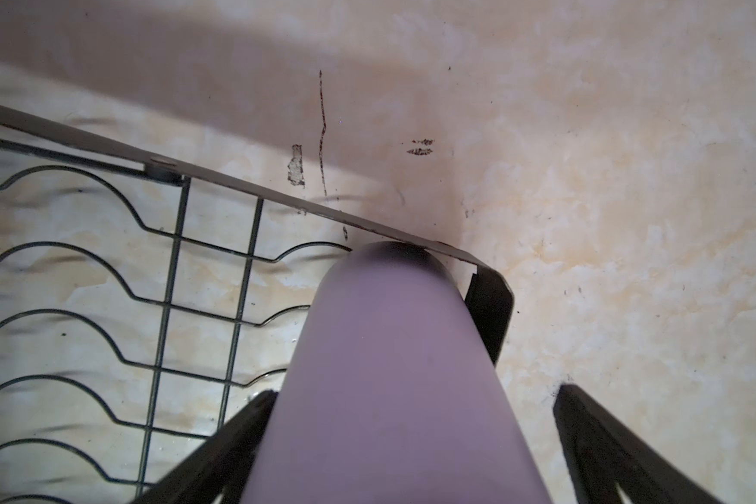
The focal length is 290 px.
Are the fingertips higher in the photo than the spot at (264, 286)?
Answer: No.
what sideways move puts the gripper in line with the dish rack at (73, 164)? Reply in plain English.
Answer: It comes to 178 millimeters to the left.
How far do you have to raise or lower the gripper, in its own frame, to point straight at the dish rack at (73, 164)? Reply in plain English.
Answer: Approximately 58 millimeters up.
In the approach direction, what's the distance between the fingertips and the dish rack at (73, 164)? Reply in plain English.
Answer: Roughly 87 millimeters ahead of the tips.
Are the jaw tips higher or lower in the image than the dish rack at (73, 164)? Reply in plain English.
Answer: In the image, the jaw tips appear lower than the dish rack at (73, 164).
